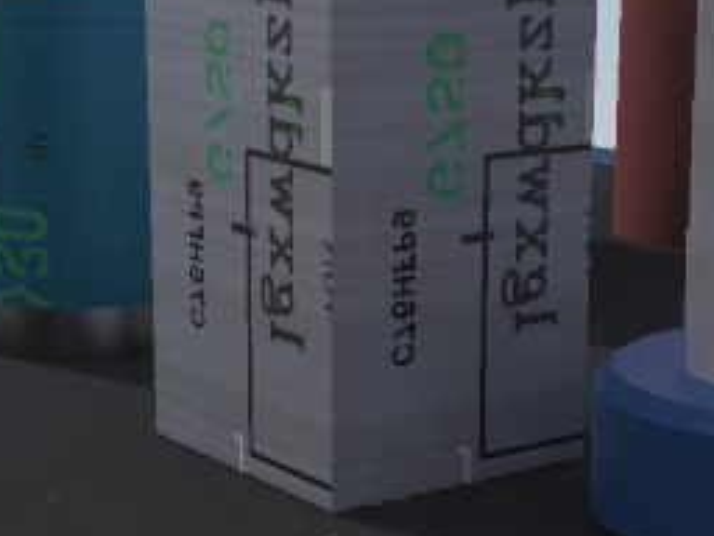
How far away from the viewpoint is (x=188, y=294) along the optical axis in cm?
50.3

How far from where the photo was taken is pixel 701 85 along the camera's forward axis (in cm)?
43.4

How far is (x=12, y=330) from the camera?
0.594m

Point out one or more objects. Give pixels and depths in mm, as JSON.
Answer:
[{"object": "bottle", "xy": [59, 65], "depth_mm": 574}]

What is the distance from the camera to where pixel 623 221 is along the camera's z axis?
0.771 m

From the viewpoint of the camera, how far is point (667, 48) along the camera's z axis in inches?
29.24

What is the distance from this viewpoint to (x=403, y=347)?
467mm
